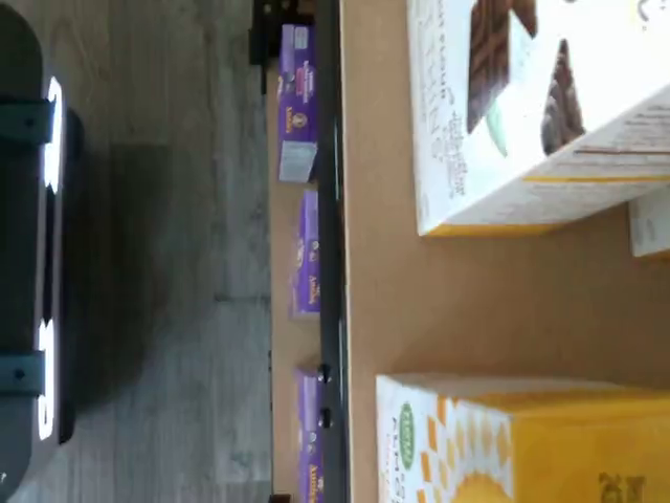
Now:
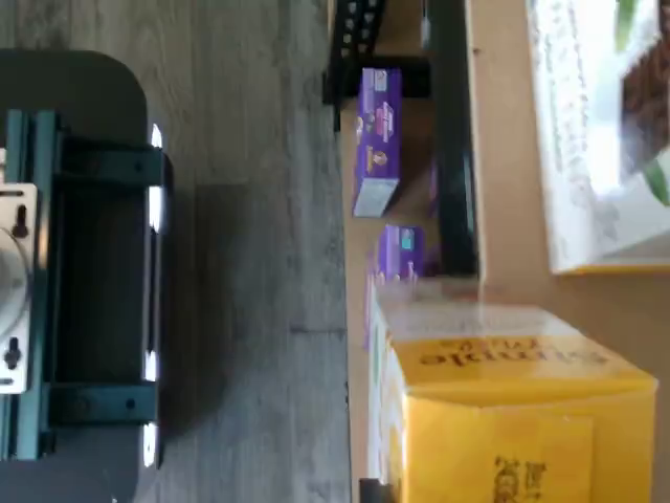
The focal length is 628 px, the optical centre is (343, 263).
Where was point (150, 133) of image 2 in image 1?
[46, 87]
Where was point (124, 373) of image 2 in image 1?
[14, 342]
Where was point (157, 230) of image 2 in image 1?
[55, 191]
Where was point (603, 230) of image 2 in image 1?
[455, 183]
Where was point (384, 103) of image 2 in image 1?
[305, 62]
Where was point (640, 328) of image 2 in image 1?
[508, 291]
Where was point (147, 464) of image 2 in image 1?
[42, 438]
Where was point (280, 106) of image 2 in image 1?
[203, 64]
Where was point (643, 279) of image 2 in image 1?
[514, 240]
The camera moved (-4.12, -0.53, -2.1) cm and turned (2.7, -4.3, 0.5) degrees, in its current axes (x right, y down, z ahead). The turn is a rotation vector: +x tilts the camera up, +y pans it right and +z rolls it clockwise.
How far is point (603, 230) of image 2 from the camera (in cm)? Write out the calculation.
Match in image 1: (455, 183)
Lens distortion: small
Without the rotation = (455, 183) rotated by (-2.7, 4.3, -0.5) degrees = (503, 211)
Disparity in x = 503 - 603 = -100 px
Pixels from centre = 503 - 343 = 160 px
Depth = (focal length * move right - pixels from centre * move ahead) / disparity = (628 * (-4.12) - 160 * (-2.1)) / (-100) = (-2587.36 - (-336)) / (-100) = -2251.36 / (-100) = 22.5 cm
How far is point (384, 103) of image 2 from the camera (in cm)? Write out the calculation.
Match in image 1: (305, 62)
Lens distortion: small
Without the rotation = (305, 62) rotated by (-2.7, 4.3, -0.5) degrees = (351, 95)
Disparity in x = 351 - 384 = -33 px
Pixels from centre = 351 - 343 = 8 px
Depth = (focal length * move right - pixels from centre * move ahead) / disparity = (628 * (-4.12) - 8 * (-2.1)) / (-33) = (-2587.36 - (-16.8)) / (-33) = -2570.56 / (-33) = 77.9 cm
